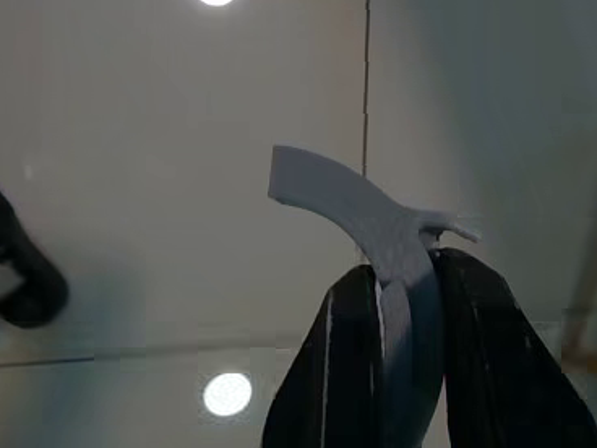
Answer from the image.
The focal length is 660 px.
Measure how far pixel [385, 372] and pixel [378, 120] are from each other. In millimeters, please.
588 mm.

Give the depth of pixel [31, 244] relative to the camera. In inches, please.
24.5 in.

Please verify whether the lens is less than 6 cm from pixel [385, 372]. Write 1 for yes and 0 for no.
0

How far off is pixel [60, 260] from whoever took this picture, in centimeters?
63.4 cm.

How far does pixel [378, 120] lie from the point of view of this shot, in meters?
0.661 m.

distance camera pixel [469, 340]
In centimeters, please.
8.3 cm.

